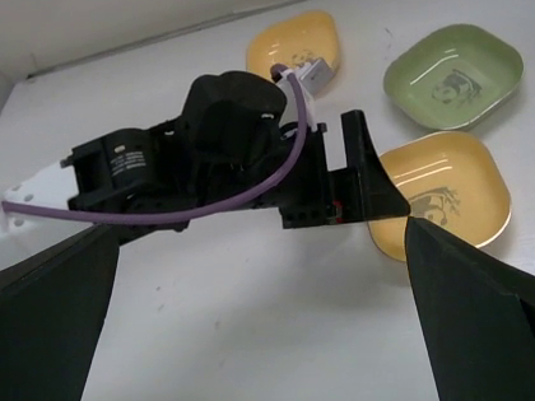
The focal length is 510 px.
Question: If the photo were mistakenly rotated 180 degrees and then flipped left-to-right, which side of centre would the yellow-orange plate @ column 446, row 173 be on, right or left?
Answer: Right.

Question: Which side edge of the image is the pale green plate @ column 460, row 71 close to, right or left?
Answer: Right.

